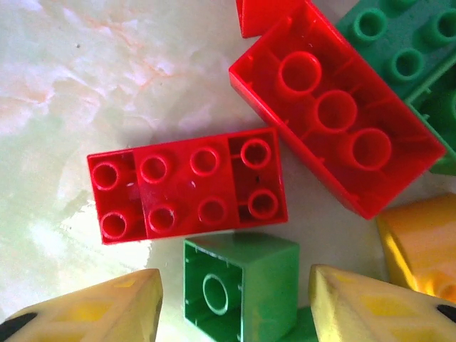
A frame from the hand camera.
If the two objects switched spots, which would shift left in the camera's view, the yellow brick near <420, 242> or the upturned green brick near <242, 260>? the yellow brick
Which way do you tap the studded red brick near <189, 185>, right or left in this view, to open the gap between it and the yellow brick near <420, 242>? left
If the items were numbered upward starting from the bottom of the picture, which of the studded red brick near <189, 185> or the upturned green brick near <242, 260> gets the smaller number? the upturned green brick
